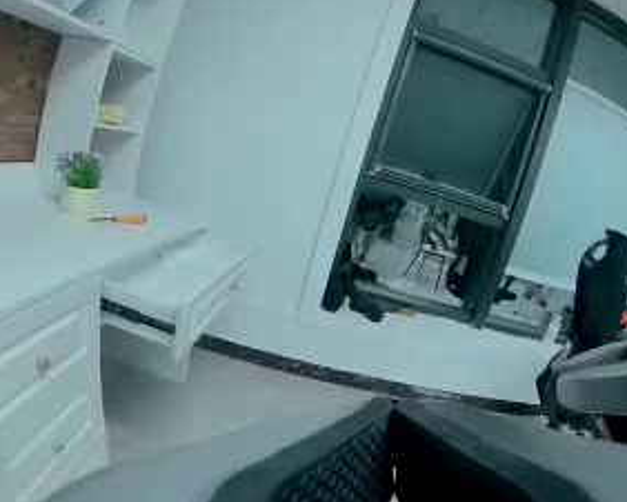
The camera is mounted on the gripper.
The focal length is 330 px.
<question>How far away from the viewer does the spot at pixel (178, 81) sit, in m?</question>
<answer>Approximately 1.45 metres.</answer>
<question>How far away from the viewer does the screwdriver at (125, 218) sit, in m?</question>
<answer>Approximately 0.99 metres.</answer>
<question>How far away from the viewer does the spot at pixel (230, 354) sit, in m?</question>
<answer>Approximately 1.75 metres.</answer>
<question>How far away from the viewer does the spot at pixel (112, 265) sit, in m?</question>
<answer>Approximately 0.74 metres.</answer>
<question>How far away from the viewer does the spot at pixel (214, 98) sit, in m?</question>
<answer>Approximately 1.46 metres.</answer>
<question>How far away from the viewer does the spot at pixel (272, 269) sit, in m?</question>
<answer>Approximately 1.62 metres.</answer>
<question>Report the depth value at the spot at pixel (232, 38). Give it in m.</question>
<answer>Approximately 1.39 metres.</answer>
